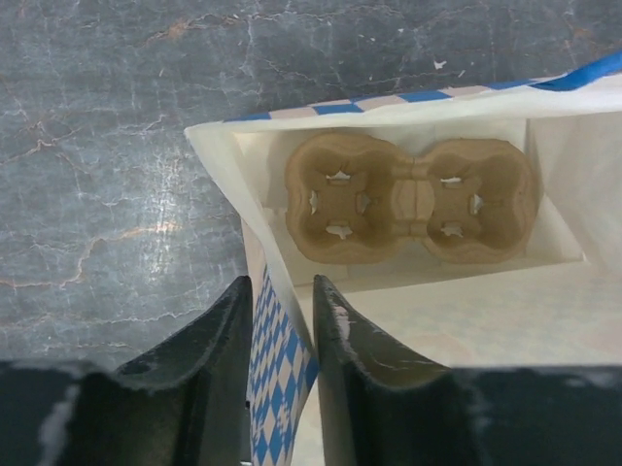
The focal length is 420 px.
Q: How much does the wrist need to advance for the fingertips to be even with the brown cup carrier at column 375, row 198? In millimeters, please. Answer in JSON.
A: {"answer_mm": 177}
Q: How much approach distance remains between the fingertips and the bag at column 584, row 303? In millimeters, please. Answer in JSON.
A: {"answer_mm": 63}
